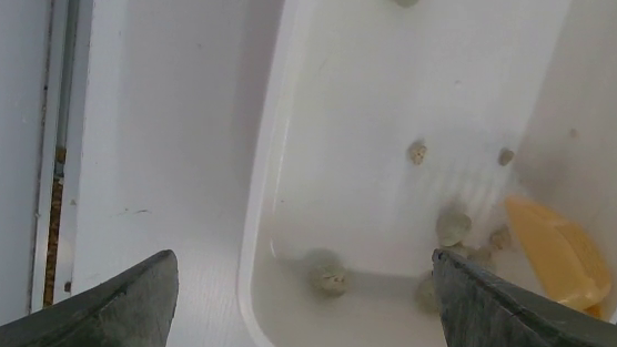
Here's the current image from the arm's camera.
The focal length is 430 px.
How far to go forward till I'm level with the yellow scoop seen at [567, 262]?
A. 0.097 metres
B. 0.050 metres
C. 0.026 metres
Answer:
A
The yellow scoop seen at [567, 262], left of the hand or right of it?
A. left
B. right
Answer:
B
